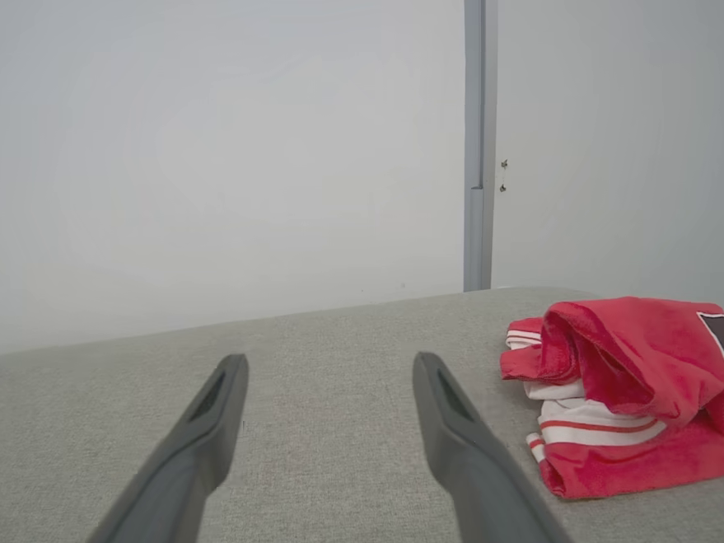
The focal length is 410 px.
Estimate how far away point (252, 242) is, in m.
0.657
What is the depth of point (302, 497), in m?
0.255
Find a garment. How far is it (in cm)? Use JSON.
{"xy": [643, 386], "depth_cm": 22.1}
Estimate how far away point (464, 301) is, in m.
0.491
